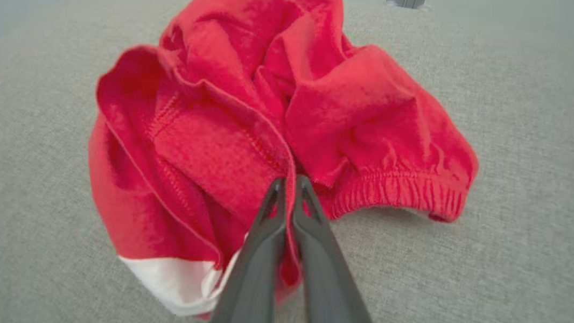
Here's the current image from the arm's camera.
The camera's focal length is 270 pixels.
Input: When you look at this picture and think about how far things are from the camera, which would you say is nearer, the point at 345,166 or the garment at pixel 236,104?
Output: garment at pixel 236,104
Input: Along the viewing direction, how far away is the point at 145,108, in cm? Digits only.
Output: 12.1
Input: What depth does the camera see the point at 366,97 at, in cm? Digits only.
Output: 11.9
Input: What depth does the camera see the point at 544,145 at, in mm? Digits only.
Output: 173
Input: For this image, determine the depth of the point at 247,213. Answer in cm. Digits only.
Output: 11.3
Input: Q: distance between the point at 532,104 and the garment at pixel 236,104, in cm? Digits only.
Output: 21.9
